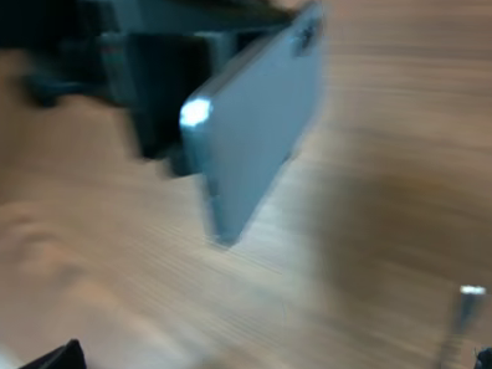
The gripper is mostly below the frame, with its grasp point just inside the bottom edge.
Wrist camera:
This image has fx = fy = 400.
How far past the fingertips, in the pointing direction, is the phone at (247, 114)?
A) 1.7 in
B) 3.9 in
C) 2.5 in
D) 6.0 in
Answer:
B) 3.9 in
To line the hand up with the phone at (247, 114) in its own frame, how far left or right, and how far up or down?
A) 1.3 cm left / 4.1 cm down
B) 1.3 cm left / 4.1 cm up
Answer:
B) 1.3 cm left / 4.1 cm up
